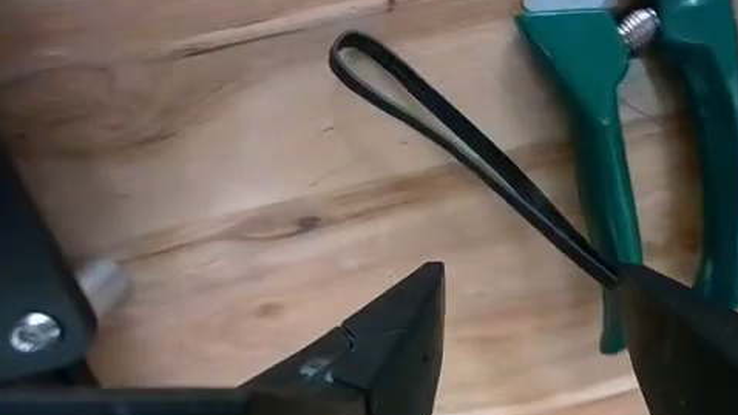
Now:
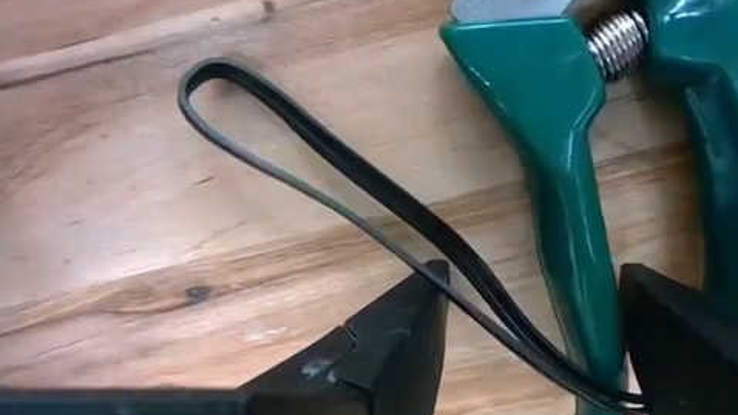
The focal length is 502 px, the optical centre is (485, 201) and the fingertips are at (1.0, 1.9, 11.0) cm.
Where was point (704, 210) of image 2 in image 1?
[701, 167]
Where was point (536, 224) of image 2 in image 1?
[579, 173]
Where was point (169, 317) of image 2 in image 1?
[282, 243]
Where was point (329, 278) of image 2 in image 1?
[412, 214]
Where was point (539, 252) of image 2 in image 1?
[581, 196]
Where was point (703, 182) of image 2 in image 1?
[699, 143]
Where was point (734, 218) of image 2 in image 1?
[723, 175]
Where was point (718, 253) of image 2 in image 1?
[713, 205]
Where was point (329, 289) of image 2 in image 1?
[411, 223]
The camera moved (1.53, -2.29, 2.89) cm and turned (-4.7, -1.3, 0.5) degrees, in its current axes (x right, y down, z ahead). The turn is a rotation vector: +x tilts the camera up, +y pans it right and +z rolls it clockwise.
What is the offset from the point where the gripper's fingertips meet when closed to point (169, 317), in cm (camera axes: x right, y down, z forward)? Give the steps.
Same point in image 1: (282, 243)
Lens distortion: small
Without the rotation = (282, 243) rotated by (4.7, 1.3, -0.5) degrees = (296, 203)
Shift in x = 296 − 169 = 127 px
Pixels from centre = 296 − 485 = -189 px
Depth = (focal length × move right − pixels from centre × move ahead) / shift = (502 × 1.53 − (-189) × 2.89) / 127 = (768.06 − (-546.21)) / 127 = 1314.27 / 127 = 10.3 cm
Right of the camera = (x − centre x) × depth / focal length = (169 − 485) × 10.3 / 502 = -6.5 cm
Down from the camera = (y − centre y) × depth / focal length = (317 − 201) × 10.3 / 502 = 2.4 cm
From the fingertips = (right, down, depth) − fingertips = (-6.5, 2.4, 10.3) − (1.0, 1.9, 11.0) = (-7.5, 0.5, -0.7) cm
If I closed now, would that point be between the fingertips? no
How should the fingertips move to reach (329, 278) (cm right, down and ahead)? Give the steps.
Same point in image 1: (412, 214)
Lens distortion: small
Without the rotation = (412, 214) rotated by (4.7, 1.3, -0.5) degrees = (423, 173)
Shift in y = 173 − 278 = -105 px
Pixels from centre = 173 − 201 = -28 px
Depth = (focal length × move down − pixels from centre × move ahead) / shift = (502 × (-2.29) − (-28) × 2.89) / (-105) = (-1149.58 − (-80.92)) / (-105) = -1068.66 / (-105) = 10.2 cm
Right of the camera = (x − centre x) × depth / focal length = (329 − 485) × 10.2 / 502 = -3.2 cm
Down from the camera = (y − centre y) × depth / focal length = (278 − 201) × 10.2 / 502 = 1.6 cm
From the fingertips = (right, down, depth) − fingertips = (-3.2, 1.6, 10.2) − (1.0, 1.9, 11.0) = (-4.2, -0.3, -0.8) cm
If I closed now, would that point be between the fingertips? maybe
